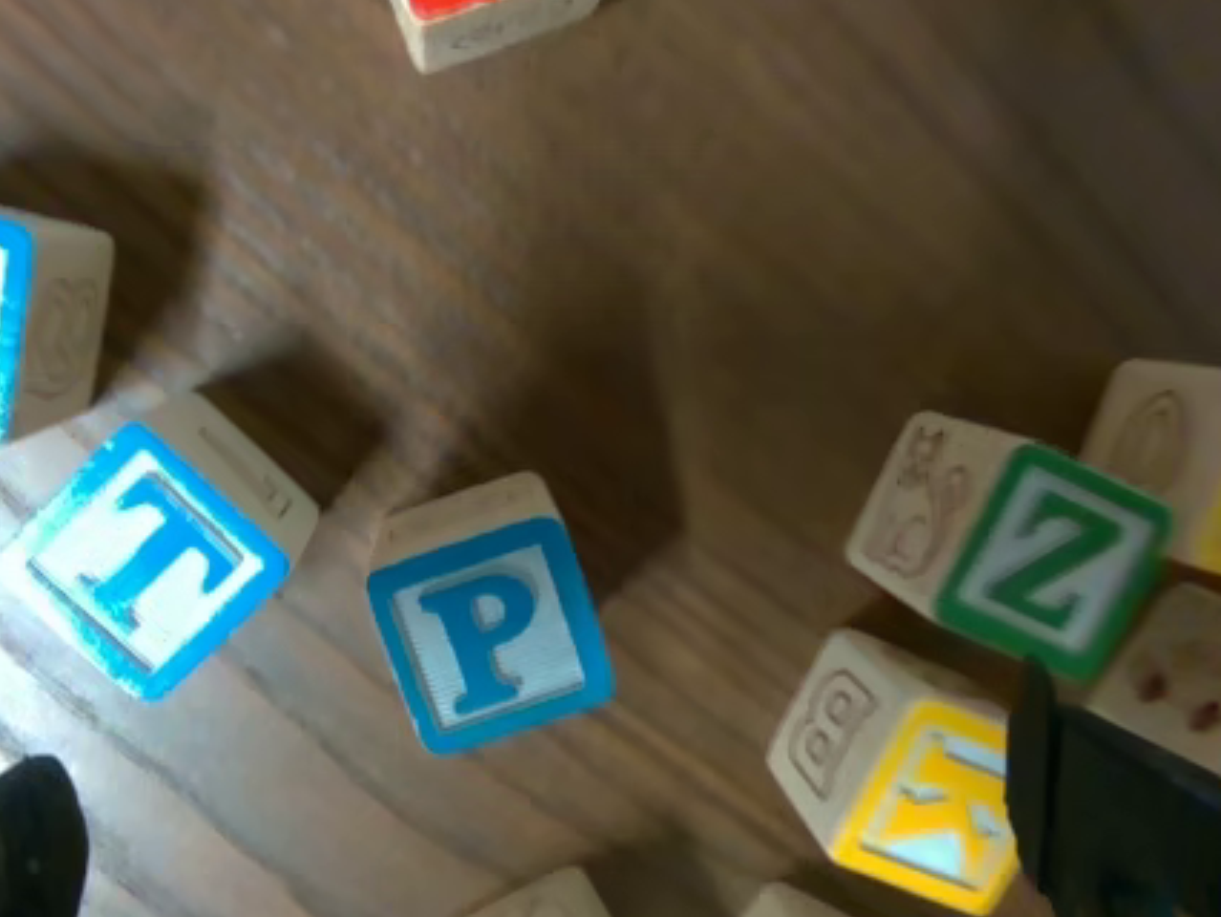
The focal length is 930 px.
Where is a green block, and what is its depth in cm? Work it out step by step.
Position in the image: (1050, 583)
Edges: (1012, 655), (1103, 473)
Apparent span = sqrt((1103 - 1012)^2 + (655 - 473)^2) = 203 px
Real span: about 3.0 cm
Distance = focal length * real span / apparent span = 930 * 3.0 / 203 = 13.7 cm
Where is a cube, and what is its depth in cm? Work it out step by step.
Position in the image: (482, 606)
Edges: (384, 647), (582, 581)
Apparent span = sqrt((582 - 384)^2 + (647 - 581)^2) = 209 px
Real span: about 2.9 cm
Distance = focal length * real span / apparent span = 930 * 2.9 / 209 = 12.9 cm
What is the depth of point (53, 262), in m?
0.124
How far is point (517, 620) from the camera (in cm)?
13.1
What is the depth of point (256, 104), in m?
0.143
